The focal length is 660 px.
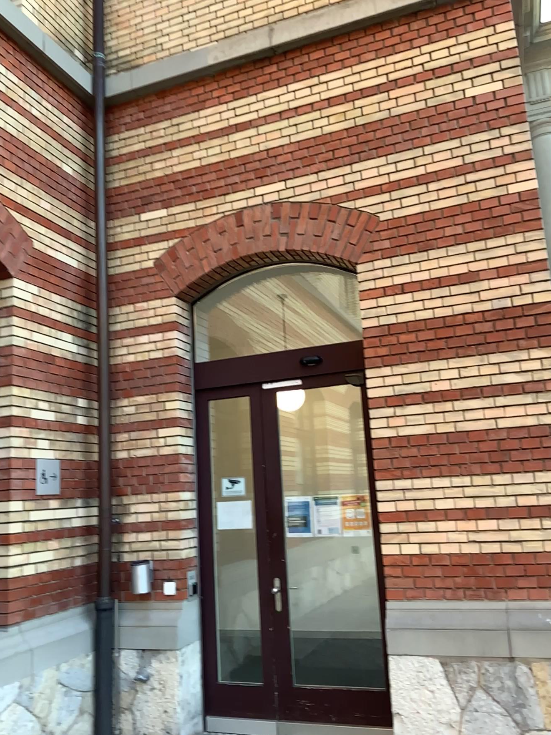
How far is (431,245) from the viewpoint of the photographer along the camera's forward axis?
183 inches

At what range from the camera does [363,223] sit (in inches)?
191

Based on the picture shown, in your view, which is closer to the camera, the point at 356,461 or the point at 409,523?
the point at 409,523

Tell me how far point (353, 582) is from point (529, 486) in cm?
149

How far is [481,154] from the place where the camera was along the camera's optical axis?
4595 mm

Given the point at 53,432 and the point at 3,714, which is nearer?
the point at 3,714

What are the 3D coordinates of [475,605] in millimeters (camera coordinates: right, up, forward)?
(1246, -1478, 4141)

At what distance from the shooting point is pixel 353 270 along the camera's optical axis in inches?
192

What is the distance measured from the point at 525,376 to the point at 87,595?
336cm

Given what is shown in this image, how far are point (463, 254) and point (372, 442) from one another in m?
1.43

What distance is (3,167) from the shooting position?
15.3 ft

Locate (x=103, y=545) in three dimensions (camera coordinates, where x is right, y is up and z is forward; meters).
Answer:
(-1.26, -1.30, 4.86)

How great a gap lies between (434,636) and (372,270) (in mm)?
2473

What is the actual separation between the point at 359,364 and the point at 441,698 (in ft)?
7.21

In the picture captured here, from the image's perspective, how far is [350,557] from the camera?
489 centimetres

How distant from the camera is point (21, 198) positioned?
480 cm

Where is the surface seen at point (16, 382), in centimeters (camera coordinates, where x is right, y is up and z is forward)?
(-182, -11, 466)

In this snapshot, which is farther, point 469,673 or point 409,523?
point 409,523

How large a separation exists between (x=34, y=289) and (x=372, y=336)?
2.48 metres

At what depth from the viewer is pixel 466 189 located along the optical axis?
461 centimetres

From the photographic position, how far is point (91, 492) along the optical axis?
4919 mm
